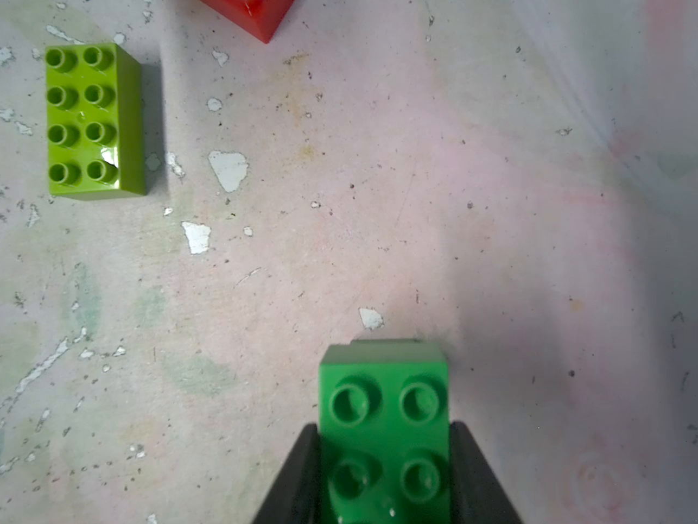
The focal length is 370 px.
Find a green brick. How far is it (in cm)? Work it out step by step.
Position in the image: (382, 381)
Opposite edges: (321, 441), (448, 441)
Apparent span = 448 − 321 = 127 px
Physical span ≈ 2.9 cm
Depth = focal length × physical span ÷ apparent span = 370 × 2.9 ÷ 127 = 8.4 cm
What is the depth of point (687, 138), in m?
0.20
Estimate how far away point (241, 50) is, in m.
0.19
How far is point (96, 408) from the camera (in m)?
0.18
